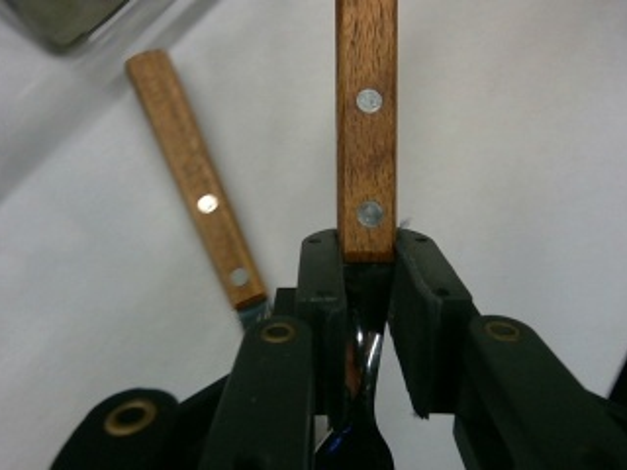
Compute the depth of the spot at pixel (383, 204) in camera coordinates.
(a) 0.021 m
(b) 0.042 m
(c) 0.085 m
(c) 0.085 m
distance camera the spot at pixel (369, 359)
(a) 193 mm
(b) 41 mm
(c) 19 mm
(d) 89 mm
(d) 89 mm
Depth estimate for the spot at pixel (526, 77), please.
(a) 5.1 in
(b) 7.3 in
(b) 7.3 in
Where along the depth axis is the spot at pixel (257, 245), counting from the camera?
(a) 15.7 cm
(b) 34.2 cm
(a) 15.7 cm
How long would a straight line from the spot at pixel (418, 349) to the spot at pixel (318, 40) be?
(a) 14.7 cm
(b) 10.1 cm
(a) 14.7 cm
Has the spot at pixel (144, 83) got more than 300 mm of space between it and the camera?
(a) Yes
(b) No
(b) No
